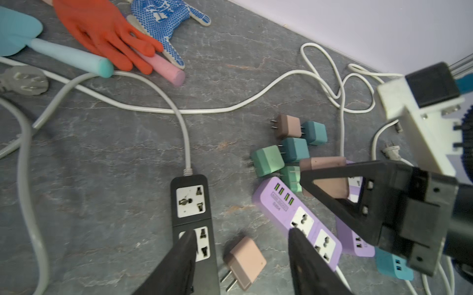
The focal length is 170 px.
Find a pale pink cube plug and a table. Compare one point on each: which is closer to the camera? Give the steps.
Pale pink cube plug: pixel (244, 263), depth: about 22.0 cm
Table: pixel (128, 142), depth: about 24.3 cm
Compare the depths: 22.0 < 24.3
Answer: pale pink cube plug
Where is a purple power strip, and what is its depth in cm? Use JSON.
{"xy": [297, 212], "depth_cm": 26.4}
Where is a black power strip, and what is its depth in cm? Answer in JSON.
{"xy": [191, 201], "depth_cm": 21.8}
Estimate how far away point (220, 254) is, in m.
0.238
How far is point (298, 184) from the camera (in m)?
0.285
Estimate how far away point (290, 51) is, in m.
0.442
